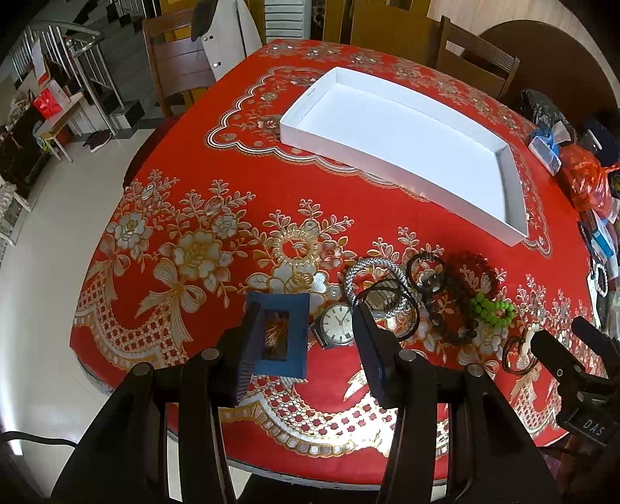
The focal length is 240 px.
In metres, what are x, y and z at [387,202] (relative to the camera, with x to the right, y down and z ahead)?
(0.087, -0.055, 0.244)

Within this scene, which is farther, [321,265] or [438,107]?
[438,107]

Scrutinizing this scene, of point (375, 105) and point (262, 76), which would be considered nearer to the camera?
point (375, 105)

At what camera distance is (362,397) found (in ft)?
0.56

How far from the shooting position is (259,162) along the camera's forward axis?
10.19 inches

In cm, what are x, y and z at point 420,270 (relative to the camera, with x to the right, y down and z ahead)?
(11.1, 1.6, 21.5)

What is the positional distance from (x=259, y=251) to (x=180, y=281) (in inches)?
3.21

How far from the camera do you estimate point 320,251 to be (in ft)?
0.72

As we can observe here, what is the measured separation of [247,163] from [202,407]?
257mm

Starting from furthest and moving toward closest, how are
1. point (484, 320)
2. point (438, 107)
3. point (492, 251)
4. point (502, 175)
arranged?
point (438, 107) → point (502, 175) → point (492, 251) → point (484, 320)

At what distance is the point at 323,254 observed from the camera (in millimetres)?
217

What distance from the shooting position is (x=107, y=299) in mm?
188

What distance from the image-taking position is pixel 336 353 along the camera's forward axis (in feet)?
0.60

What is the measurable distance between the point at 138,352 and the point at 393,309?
0.24 meters

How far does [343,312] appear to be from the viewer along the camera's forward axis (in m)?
0.19

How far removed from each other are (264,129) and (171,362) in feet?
0.96

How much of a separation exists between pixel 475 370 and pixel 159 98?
1182 mm

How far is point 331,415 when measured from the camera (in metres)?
0.16

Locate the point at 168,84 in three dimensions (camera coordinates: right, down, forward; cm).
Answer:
(-56.9, -69.4, 67.4)

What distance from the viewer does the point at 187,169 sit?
25.4 cm

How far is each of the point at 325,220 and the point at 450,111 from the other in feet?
1.01

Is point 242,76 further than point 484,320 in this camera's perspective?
Yes

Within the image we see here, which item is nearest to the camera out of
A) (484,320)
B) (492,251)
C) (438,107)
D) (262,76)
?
(484,320)
